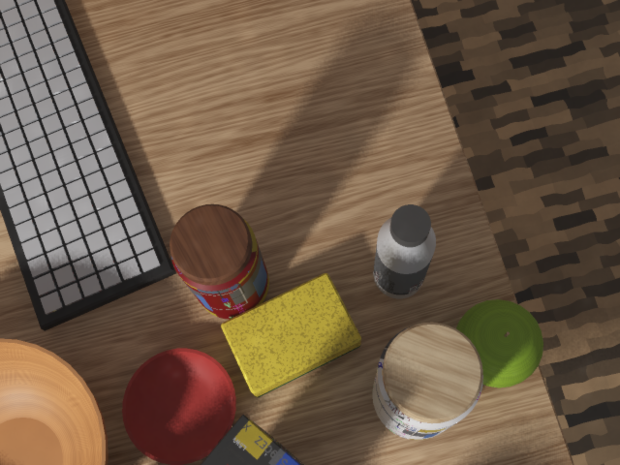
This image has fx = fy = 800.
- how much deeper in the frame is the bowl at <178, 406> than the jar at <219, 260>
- 9.5 centimeters
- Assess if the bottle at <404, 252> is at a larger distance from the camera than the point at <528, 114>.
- No
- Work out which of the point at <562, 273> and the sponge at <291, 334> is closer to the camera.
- The sponge at <291, 334>
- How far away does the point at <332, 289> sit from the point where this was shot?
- 70.3 centimeters
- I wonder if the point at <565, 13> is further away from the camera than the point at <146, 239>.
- Yes
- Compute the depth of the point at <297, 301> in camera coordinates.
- 70.1 centimeters
